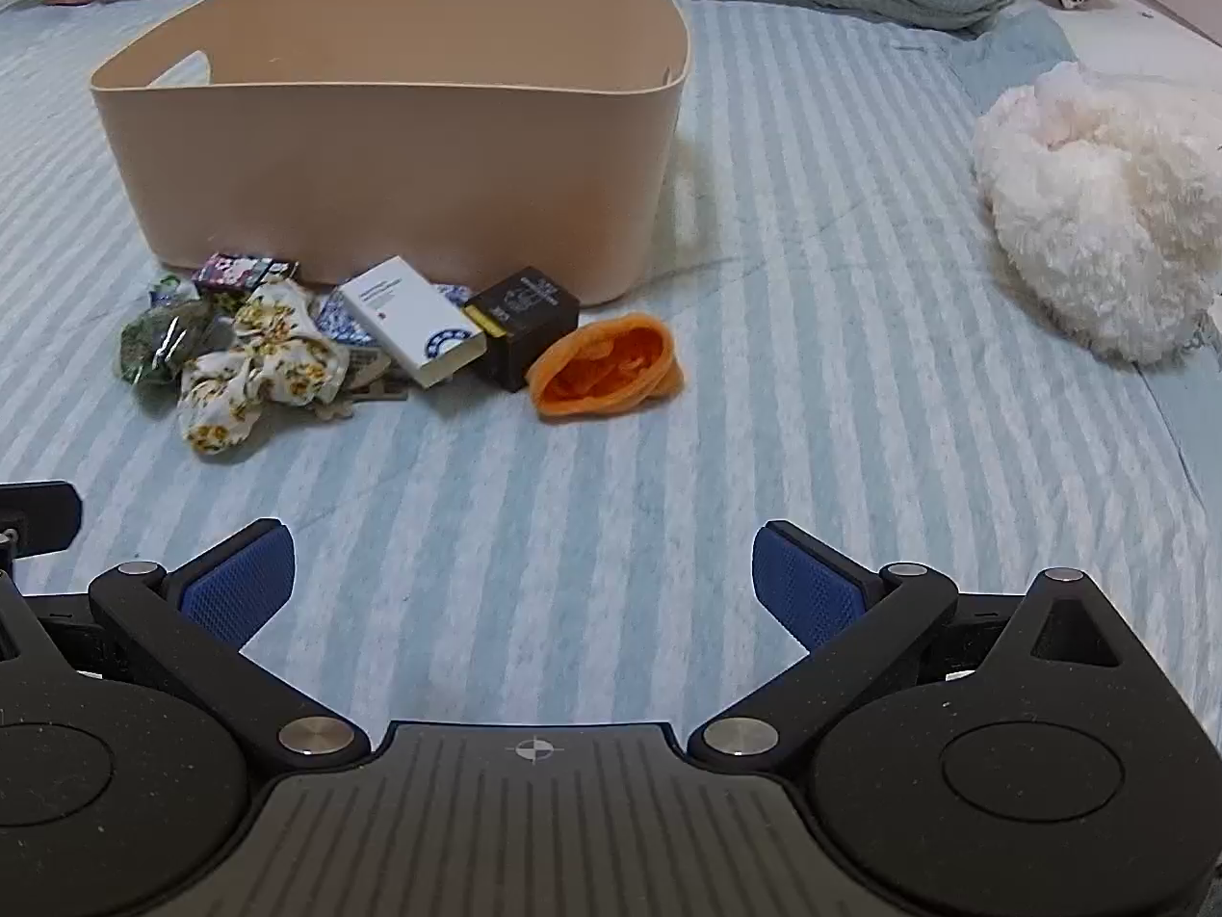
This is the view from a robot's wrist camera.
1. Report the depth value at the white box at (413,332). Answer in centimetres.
27.6
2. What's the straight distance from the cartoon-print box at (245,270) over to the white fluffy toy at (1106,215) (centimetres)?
44.6
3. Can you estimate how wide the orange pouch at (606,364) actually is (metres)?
0.038
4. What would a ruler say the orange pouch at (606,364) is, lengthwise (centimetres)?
6.0
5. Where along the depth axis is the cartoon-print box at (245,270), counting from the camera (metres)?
0.326
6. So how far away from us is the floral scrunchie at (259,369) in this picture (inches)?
10.6
